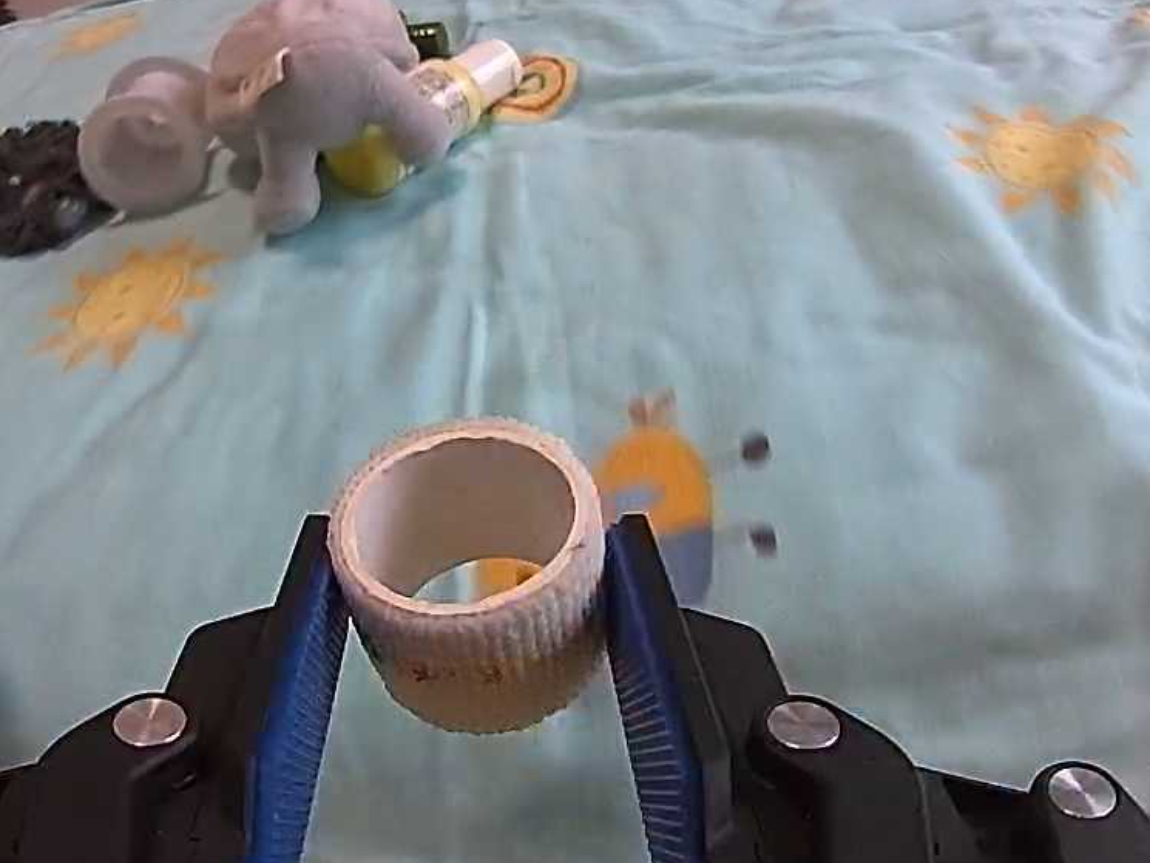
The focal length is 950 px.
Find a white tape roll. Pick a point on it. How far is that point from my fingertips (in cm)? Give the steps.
Where the fingertips would meet: at (472, 578), depth: about 12.9 cm
White tape roll: at (454, 494), depth: about 12.1 cm
Forward = object depth - fingertip depth = 12.1 - 12.9 = -0.8 cm
Right of the fingertips: about -0.2 cm
Down from the fingertips: about -1.4 cm
Distance = sqrt(forward^2 + right^2 + down^2) = sqrt((-0.8)^2 + (-0.2)^2 + (-1.4)^2) = 1.6 cm
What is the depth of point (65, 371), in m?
0.26
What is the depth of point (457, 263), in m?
0.27
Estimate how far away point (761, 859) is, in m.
0.06
